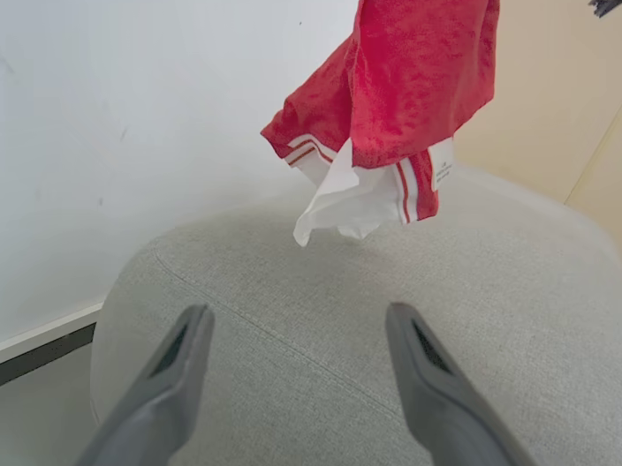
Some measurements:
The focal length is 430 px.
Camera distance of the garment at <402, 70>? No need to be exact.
Roughly 28 cm.
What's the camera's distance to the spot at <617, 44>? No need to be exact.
Estimated at 126 cm.
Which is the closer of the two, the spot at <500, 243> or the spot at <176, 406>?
That's the spot at <176, 406>.
